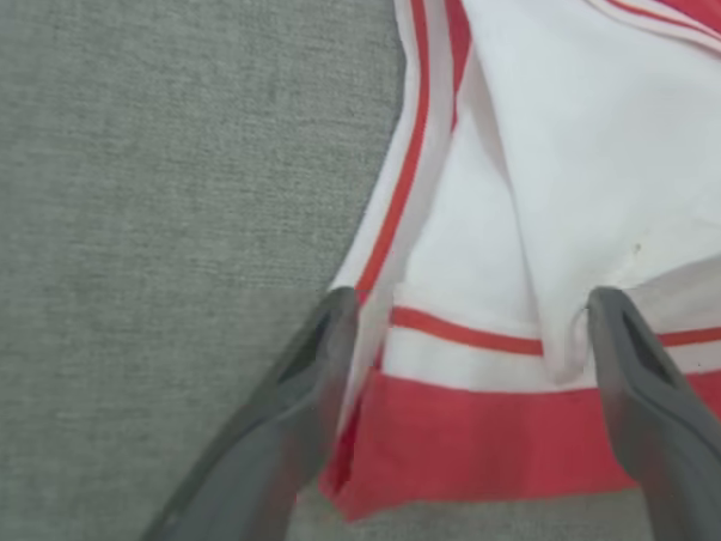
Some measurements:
Question: What is the depth value of the white sleeve at x=635, y=143? A rough figure will do.
Answer: The camera is 12 cm from the white sleeve at x=635, y=143.

Question: How far are the white sleeve at x=635, y=143 and pixel x=19, y=494 from each other? A rough figure will do.
Answer: roughly 13 cm

Question: For this image, determine the depth of pixel x=19, y=494. A rough figure will do.
Answer: 10 cm, roughly.

Question: Which is further off, pixel x=89, y=357 or pixel x=294, y=444?
Answer: Pixel x=89, y=357 is further away.

Question: how far pixel x=505, y=129 from pixel x=89, y=357
A rough figure will do.
Answer: I get 9 cm.

Question: What's the range from the camera to pixel x=505, y=129? A rough figure will do.
Answer: About 12 cm from the camera.

Question: depth of pixel x=184, y=73
A rough figure will do.
Answer: It's about 13 cm away.

Question: Can you measure pixel x=294, y=444 to pixel x=184, y=73? A rough figure will do.
Answer: Roughly 9 cm.

